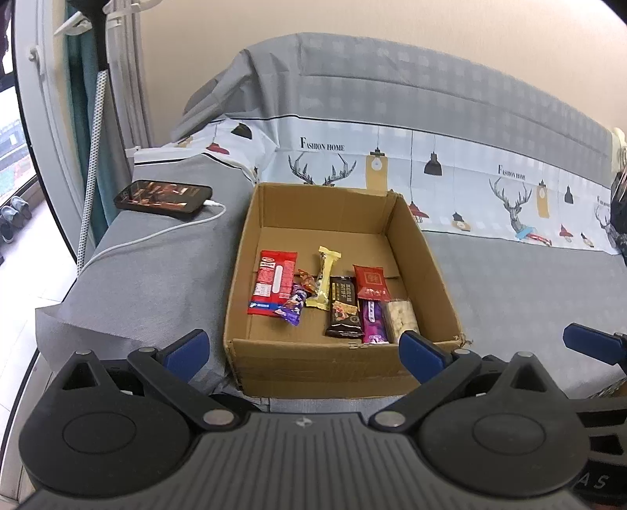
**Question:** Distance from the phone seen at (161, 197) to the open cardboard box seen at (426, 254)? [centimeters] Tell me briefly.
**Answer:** Roughly 41.5 cm.

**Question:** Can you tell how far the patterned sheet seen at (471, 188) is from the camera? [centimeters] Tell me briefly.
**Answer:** It's 73.2 cm away.

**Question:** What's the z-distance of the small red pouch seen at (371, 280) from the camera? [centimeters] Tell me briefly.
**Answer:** The camera is 46.2 cm from the small red pouch seen at (371, 280).

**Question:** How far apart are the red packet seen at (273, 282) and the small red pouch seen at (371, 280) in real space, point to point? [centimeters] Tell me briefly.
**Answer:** I get 15.8 cm.

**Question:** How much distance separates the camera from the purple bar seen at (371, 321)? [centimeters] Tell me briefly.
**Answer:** Its depth is about 42.9 cm.

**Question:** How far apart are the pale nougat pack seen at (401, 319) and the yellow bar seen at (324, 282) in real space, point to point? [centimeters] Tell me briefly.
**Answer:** Estimated: 13.5 cm.

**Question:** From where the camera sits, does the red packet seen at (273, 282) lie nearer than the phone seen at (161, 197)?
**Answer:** no

